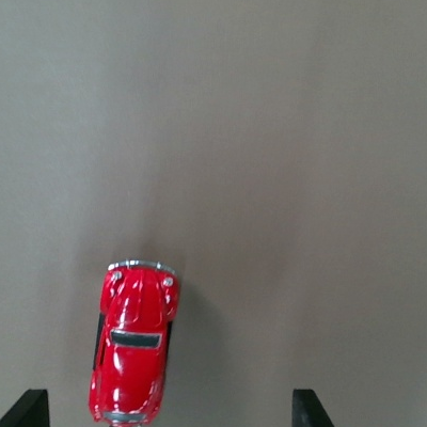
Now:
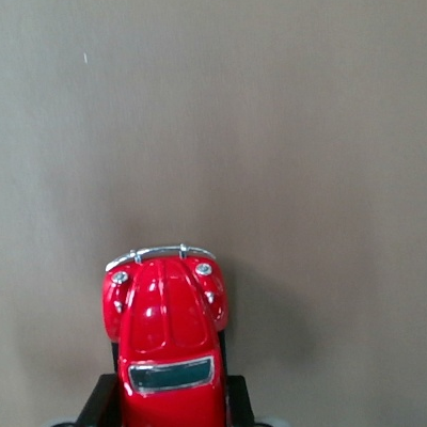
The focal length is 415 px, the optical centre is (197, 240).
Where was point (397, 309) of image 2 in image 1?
[265, 388]
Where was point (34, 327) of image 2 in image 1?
[51, 336]
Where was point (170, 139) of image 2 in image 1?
[165, 255]
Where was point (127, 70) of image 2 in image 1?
[154, 211]
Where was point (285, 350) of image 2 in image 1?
[192, 393]
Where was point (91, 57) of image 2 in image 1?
[136, 197]
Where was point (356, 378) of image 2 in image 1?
[228, 421]
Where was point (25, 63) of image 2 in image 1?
[98, 189]
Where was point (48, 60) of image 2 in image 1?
[112, 192]
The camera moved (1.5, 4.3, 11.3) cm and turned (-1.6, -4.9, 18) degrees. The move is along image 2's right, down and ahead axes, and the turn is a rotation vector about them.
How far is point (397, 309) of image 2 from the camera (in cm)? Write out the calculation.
Match in image 1: (265, 388)
Lens distortion: small
With the camera's turn undone = (265, 388) rotated by (1.6, 4.9, -18) degrees = (342, 344)
Parallax in x = 342 - 397 = -55 px
Pixels from centre = 342 - 197 = 145 px
Depth = (focal length · move right - pixels from centre · move ahead) / parallax = (415 · 1.5 - 145 · 11.3) / (-55) = (622.5 - 1638.5) / (-55) = -1016 / (-55) = 18.5 cm
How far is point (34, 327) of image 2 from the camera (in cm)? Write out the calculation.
Match in image 1: (51, 336)
Lens distortion: small
With the camera's turn undone = (51, 336) rotated by (1.6, 4.9, -18) degrees = (124, 356)
Parallax in x = 124 - 34 = 90 px
Pixels from centre = 124 - 197 = -73 px
Depth = (focal length · move right - pixels from centre · move ahead) / parallax = (415 · 1.5 - (-73) · 11.3) / 90 = (622.5 - (-824.9)) / 90 = 1447.4 / 90 = 16.1 cm
